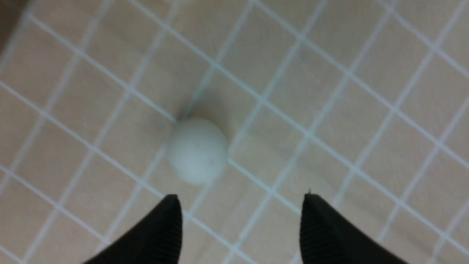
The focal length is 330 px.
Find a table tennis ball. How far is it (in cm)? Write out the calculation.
Location: (198, 145)
Opposite edges: (184, 180), (212, 123)
Apparent size = sqrt((212 - 184)**2 + (180 - 123)**2) = 64 px
Real size ~ 4.4 cm
Depth = focal length * real size / apparent size = 330 * 4.4 / 64 = 22.7 cm
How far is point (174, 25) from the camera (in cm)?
22.7
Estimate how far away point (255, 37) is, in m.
0.229
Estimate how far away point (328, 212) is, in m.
0.099
